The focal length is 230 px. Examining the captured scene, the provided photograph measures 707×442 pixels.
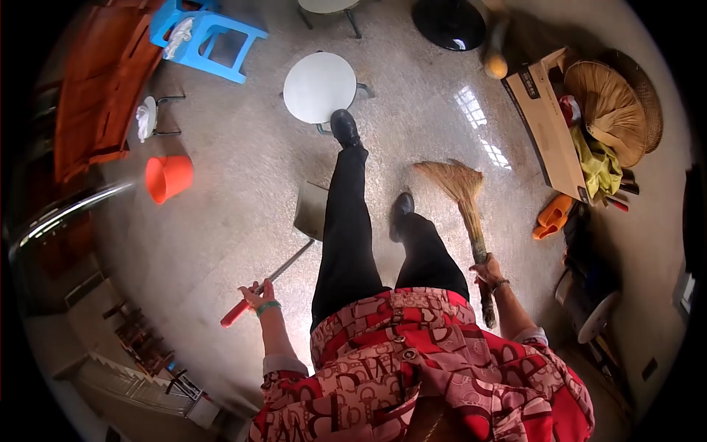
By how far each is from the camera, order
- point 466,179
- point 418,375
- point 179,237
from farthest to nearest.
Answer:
point 179,237 → point 466,179 → point 418,375

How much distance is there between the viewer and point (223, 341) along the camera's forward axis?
1.815m

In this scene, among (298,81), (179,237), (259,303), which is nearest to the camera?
(259,303)

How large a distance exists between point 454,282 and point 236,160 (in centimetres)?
124.6

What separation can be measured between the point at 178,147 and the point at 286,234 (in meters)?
1.049

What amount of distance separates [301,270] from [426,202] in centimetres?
80.1

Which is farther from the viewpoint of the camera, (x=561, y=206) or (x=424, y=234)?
(x=561, y=206)

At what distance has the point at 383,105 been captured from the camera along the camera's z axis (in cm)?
91.9

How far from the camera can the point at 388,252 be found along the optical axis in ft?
3.773

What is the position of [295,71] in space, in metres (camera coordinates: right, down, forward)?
(-0.221, -0.554, 0.689)

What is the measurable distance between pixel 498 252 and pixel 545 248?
0.327 metres

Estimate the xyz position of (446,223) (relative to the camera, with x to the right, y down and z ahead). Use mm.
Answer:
(445, 12, 1044)

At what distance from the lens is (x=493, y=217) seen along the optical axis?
3.229 ft

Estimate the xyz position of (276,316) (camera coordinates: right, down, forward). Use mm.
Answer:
(-175, 213, 454)

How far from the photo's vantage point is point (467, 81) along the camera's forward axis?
79.1cm

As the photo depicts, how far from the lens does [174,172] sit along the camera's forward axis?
104.5cm

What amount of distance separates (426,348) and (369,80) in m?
1.031

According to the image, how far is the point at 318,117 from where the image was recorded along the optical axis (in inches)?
29.81

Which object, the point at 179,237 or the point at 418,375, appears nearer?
the point at 418,375

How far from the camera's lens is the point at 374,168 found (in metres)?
1.026

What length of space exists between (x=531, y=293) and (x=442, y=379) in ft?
4.638

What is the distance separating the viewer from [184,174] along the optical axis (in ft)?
3.670

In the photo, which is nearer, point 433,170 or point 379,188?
point 433,170
